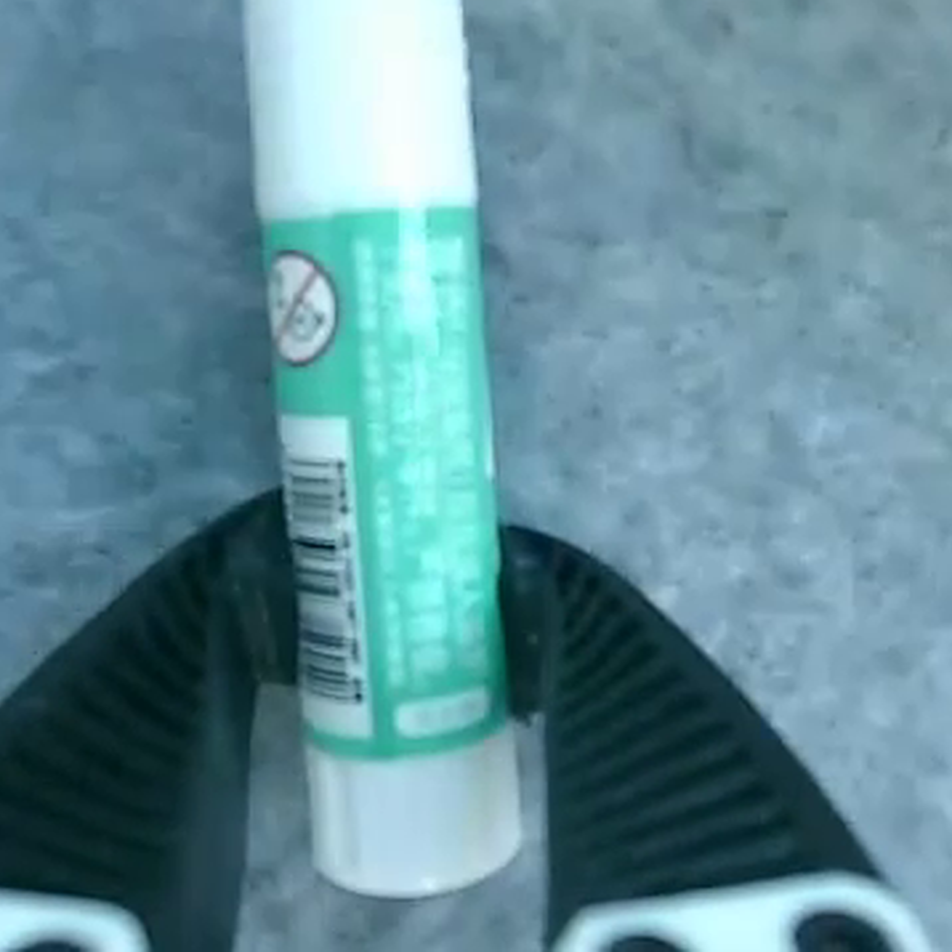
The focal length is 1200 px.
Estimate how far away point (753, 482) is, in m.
0.129
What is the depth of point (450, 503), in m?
0.109
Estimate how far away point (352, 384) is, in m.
0.107
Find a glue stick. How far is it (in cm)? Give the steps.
Position in the image: (357, 54)
Edge pixels: (281, 431), (488, 414)
Apparent size = √((488 - 281)² + (431 - 414)²) = 208 px
True size ≈ 1.9 cm
Depth = focal length × true size / apparent size = 1200 × 1.9 / 208 = 11.0 cm
